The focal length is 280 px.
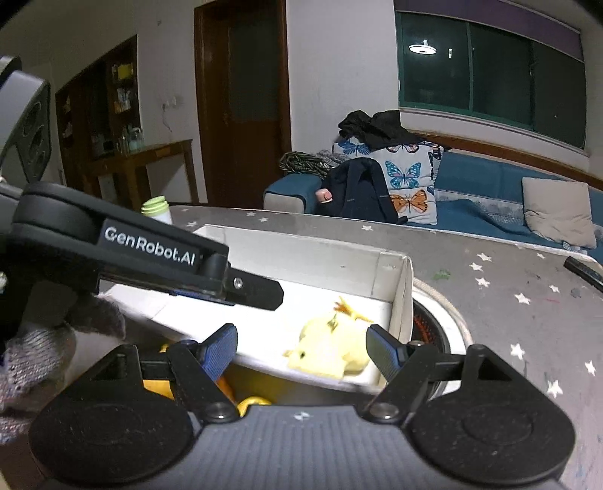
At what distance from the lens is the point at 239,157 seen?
8.001ft

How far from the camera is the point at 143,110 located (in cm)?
226.3

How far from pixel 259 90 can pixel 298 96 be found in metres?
0.497

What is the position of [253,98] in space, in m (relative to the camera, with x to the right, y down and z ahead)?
(-0.416, -1.423, 2.140)

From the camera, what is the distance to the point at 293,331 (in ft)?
0.987

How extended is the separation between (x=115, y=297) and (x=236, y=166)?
245.7cm

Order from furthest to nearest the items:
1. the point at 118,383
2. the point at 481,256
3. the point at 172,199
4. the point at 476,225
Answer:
the point at 172,199, the point at 476,225, the point at 481,256, the point at 118,383

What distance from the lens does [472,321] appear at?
0.976ft

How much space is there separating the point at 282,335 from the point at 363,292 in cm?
12.0

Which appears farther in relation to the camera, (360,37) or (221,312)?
(360,37)

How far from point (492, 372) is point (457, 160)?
189.2 cm

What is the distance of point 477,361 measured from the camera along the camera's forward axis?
7.4 cm

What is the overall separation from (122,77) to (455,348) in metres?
3.595

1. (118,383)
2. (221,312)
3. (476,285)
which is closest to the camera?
(118,383)

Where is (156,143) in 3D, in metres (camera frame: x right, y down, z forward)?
(-1.449, -1.178, 2.376)

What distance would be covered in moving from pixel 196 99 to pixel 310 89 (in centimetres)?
105.4

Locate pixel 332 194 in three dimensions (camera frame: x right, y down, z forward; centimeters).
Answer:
(14.7, -31.1, 128.7)

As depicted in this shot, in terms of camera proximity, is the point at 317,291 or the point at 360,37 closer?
the point at 317,291

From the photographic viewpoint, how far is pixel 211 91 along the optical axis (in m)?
2.065

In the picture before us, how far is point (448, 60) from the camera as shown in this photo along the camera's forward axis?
1.788m

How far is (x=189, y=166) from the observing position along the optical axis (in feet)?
7.808

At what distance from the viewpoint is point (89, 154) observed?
3.018 metres

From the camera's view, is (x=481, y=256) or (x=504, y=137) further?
(x=504, y=137)
